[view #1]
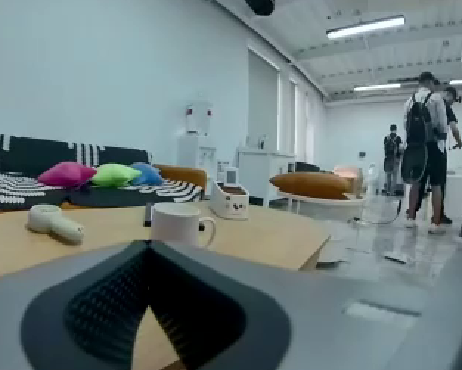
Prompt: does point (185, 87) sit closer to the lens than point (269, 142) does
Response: yes

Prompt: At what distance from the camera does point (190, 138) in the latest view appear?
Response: ~2.15 metres

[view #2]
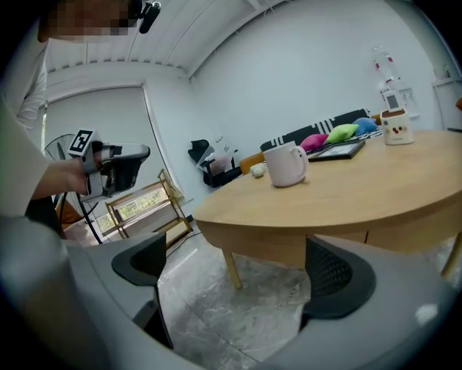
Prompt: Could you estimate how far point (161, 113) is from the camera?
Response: ~1.41 metres

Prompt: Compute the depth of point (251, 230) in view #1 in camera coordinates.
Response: ~0.64 metres

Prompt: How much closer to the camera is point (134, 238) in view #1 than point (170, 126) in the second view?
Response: 1.05 metres

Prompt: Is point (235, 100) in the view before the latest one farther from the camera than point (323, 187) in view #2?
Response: yes

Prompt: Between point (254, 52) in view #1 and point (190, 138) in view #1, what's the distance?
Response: ~2.34 metres

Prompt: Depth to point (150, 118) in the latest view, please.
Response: ~1.42 metres

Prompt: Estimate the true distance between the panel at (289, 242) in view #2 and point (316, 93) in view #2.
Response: ~1.76 metres

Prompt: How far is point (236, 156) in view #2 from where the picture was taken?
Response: ~2.02 metres

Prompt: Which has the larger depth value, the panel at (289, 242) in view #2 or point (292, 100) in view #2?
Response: point (292, 100) in view #2

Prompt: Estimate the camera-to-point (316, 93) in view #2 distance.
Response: ~0.93 metres

